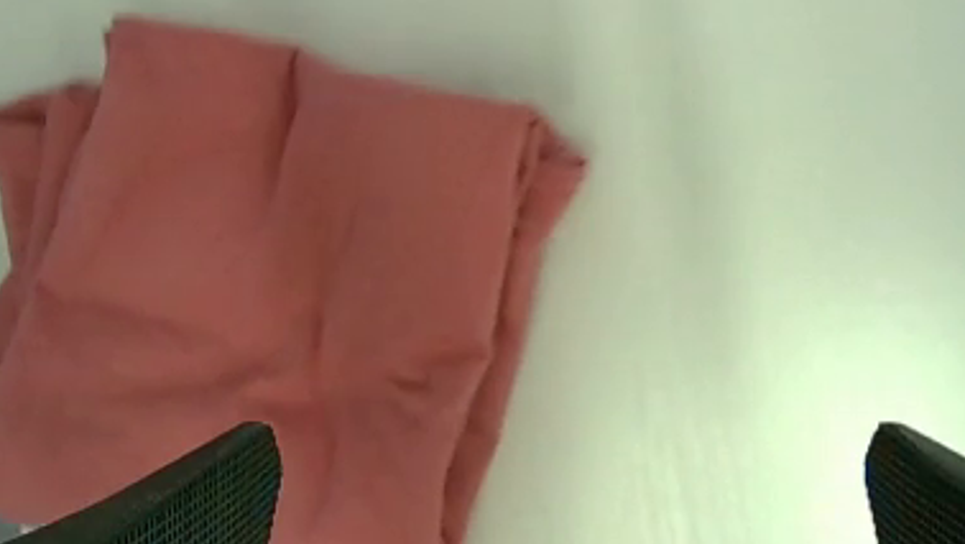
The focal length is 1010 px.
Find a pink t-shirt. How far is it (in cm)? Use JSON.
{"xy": [259, 320], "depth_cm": 34.2}
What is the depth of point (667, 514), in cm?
36.9
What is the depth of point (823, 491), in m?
0.361
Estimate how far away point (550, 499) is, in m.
0.374
